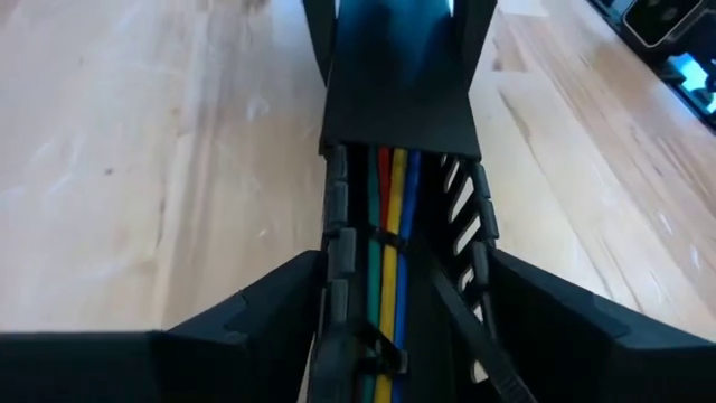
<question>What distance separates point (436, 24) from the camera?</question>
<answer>It's roughly 14.8 cm from the lens.</answer>
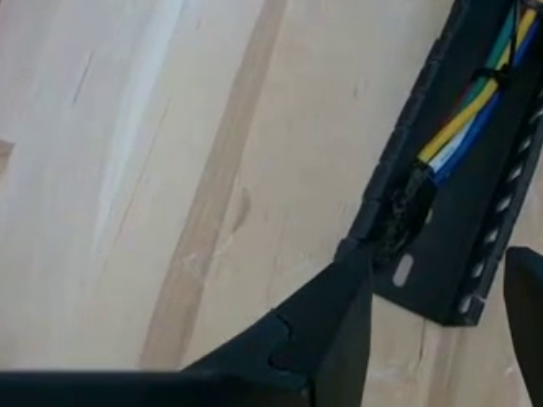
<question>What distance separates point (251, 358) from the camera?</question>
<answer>It's roughly 6.4 cm from the lens.</answer>
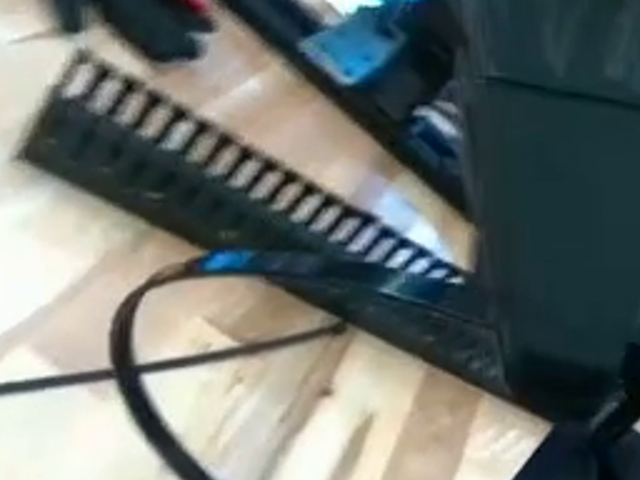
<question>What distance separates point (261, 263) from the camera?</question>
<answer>It's roughly 49.4 cm from the lens.</answer>
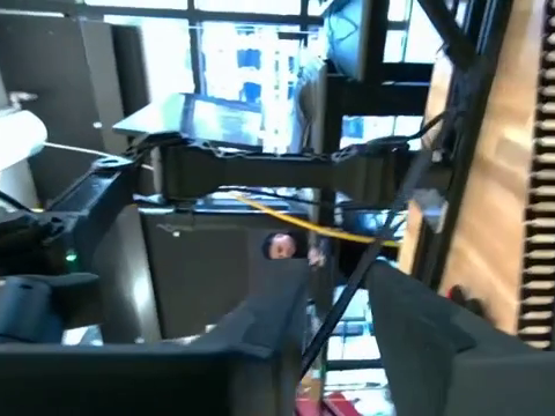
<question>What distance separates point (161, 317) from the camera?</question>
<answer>It's roughly 384.0 cm from the lens.</answer>
